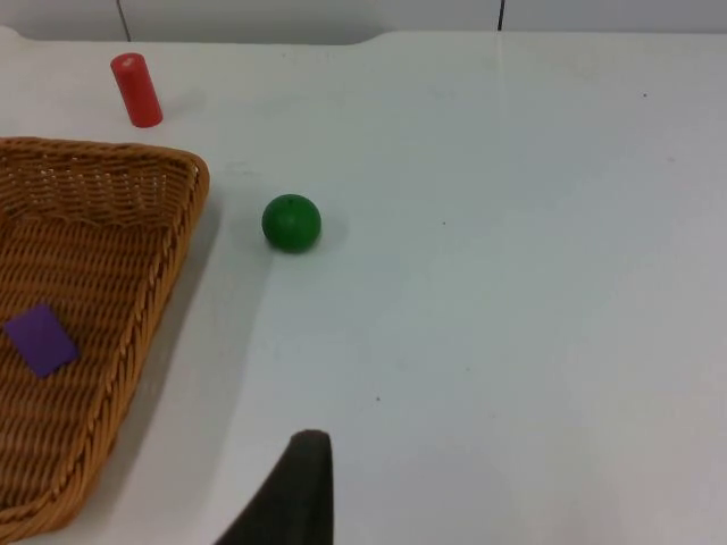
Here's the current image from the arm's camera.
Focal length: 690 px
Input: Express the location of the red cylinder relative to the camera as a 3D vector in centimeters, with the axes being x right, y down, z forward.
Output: [-19.2, -18.6, 57.9]
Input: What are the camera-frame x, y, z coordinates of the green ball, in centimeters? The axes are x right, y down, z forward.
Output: [-5.0, -5.2, 49.0]
